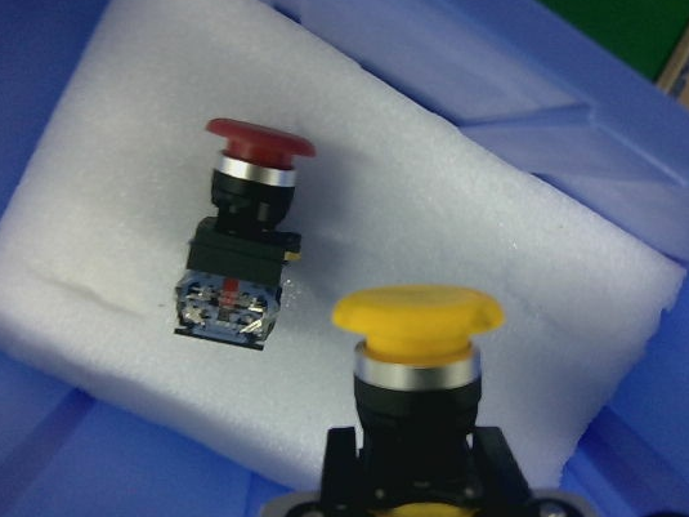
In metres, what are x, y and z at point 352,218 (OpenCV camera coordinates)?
(0.003, -0.016, 0.238)

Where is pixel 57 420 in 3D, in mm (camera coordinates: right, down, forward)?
(-107, 60, 227)

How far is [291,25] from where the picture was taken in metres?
0.223

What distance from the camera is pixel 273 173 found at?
0.674 ft

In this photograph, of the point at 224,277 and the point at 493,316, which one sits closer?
the point at 493,316

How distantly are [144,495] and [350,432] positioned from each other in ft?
0.369

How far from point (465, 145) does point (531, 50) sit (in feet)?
0.358

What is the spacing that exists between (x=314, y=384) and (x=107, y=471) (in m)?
0.083

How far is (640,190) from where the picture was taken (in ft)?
0.558

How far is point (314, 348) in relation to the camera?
0.812 ft

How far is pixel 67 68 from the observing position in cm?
22.1

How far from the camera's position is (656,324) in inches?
10.05

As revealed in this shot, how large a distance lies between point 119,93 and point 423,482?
0.180 metres

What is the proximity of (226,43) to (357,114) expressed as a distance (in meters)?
0.055

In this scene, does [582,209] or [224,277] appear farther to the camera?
[582,209]

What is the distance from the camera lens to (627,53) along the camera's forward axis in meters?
0.191

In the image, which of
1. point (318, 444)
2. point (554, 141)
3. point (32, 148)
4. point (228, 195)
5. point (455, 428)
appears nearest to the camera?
point (455, 428)

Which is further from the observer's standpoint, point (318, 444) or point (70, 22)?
point (318, 444)

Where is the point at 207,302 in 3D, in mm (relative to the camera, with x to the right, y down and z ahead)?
(-48, 15, 213)

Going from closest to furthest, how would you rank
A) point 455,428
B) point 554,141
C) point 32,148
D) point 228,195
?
point 455,428
point 554,141
point 228,195
point 32,148

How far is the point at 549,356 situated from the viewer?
254 millimetres

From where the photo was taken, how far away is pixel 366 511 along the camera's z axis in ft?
0.376
